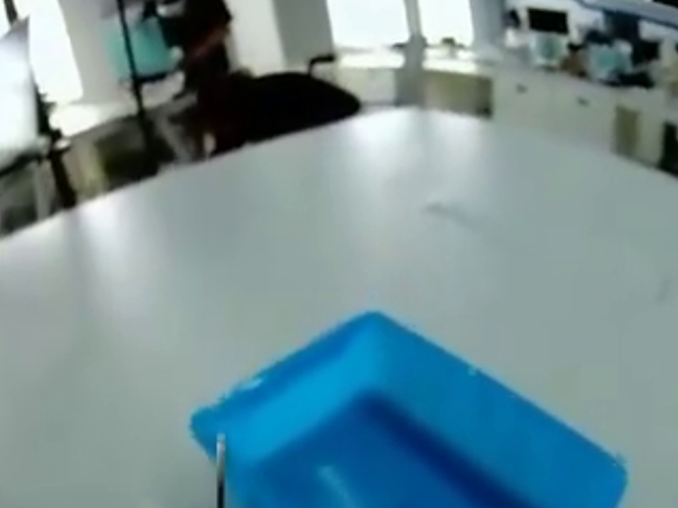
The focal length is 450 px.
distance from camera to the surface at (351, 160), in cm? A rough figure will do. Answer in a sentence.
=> From the lens, the surface at (351, 160) is about 75 centimetres away.
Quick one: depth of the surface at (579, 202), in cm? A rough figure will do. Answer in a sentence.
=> The surface at (579, 202) has a depth from the camera of 59 centimetres.
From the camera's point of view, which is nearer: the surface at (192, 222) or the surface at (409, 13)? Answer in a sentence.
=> Looking at the surface at (192, 222) and the surface at (409, 13), what sits nearer the lens is the surface at (192, 222).
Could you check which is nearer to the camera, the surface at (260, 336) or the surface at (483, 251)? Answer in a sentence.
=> Looking at the surface at (260, 336) and the surface at (483, 251), what sits nearer the lens is the surface at (260, 336).
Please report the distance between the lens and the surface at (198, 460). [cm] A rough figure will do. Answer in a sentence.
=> The surface at (198, 460) has a depth from the camera of 23 centimetres.
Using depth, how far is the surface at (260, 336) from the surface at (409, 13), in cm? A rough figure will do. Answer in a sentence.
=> The vector from the surface at (260, 336) to the surface at (409, 13) has a length of 568 centimetres.
